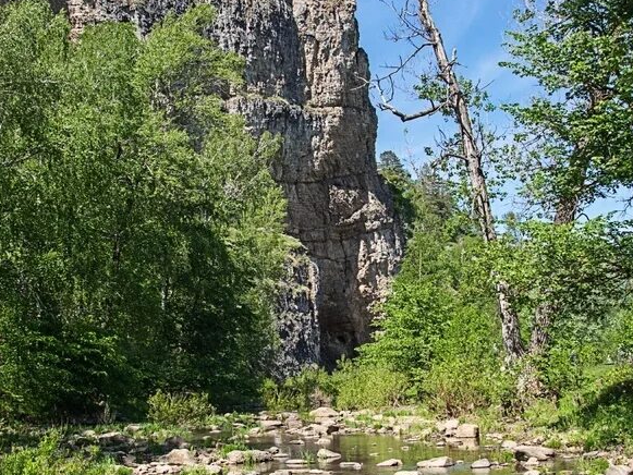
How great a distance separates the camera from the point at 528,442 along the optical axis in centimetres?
1956

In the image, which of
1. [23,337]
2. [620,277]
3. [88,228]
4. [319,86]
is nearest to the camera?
[620,277]

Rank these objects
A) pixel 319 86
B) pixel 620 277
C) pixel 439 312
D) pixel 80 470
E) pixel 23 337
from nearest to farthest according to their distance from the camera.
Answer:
pixel 80 470 < pixel 620 277 < pixel 23 337 < pixel 439 312 < pixel 319 86

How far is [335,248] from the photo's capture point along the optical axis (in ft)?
235

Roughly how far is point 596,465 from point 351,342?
59541 millimetres

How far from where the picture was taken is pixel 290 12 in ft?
241

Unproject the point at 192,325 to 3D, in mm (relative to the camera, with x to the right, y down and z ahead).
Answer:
(-5261, 3720, 37673)

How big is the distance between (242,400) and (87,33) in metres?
17.8

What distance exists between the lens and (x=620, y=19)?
2080 centimetres

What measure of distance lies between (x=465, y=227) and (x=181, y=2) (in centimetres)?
4705

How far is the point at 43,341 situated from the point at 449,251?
23.4 meters

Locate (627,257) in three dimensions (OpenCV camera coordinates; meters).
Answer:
(6.63, 0.44, 19.10)

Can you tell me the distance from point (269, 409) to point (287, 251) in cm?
1739

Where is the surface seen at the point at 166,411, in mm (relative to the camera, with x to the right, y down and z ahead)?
(-4949, 5722, 29245)

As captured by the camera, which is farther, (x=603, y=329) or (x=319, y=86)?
(x=319, y=86)

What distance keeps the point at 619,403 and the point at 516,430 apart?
266cm

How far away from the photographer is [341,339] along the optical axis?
245 feet

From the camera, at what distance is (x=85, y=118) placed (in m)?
31.1

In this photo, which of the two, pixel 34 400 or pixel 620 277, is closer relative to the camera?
pixel 620 277

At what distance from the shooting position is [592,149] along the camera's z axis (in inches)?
809

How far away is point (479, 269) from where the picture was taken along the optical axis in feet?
67.4

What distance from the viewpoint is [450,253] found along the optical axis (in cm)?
4407

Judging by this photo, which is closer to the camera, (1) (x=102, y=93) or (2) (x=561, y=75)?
(2) (x=561, y=75)
